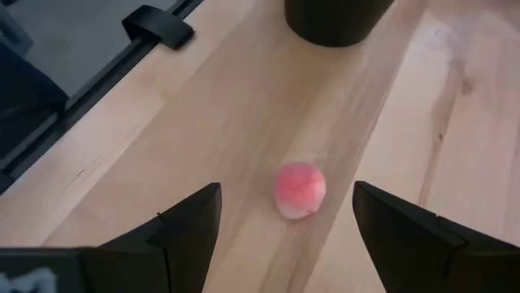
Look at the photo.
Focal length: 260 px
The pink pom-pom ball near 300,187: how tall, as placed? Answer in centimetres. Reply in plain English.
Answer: It's 2.6 cm tall.
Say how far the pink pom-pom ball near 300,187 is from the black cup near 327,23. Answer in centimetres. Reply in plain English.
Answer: That's roughly 13.2 cm.
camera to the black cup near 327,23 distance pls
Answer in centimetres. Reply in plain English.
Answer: I'd say 19.8 cm.
